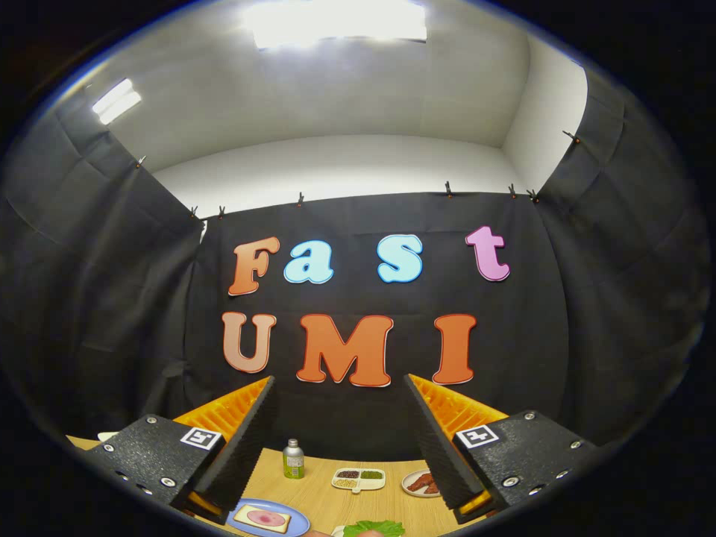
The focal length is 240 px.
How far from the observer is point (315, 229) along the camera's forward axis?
118.7 centimetres

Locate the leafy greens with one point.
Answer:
(374, 529)

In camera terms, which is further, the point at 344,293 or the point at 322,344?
the point at 344,293

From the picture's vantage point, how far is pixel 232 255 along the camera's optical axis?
4.050 ft

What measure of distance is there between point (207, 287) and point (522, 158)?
2967 mm

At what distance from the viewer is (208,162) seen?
2311mm

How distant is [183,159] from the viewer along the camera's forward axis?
2236 mm

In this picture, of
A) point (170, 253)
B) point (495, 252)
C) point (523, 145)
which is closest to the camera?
point (495, 252)

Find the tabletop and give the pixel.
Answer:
(321, 504)

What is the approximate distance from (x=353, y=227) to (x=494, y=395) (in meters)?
1.020

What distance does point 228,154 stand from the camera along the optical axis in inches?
91.91

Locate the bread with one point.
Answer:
[262,517]

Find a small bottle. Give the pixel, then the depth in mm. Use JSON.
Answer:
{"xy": [294, 459], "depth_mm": 454}

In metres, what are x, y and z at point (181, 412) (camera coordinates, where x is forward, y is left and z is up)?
(0.776, 0.881, -0.833)

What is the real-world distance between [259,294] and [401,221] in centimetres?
76.4

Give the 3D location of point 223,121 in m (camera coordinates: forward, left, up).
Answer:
(1.846, 1.382, 1.831)

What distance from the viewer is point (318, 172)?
2002mm

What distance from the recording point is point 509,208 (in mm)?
1051

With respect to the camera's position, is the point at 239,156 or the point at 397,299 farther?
the point at 239,156

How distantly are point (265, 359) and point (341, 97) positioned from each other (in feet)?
8.101

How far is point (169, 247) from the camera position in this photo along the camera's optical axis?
1.115 m
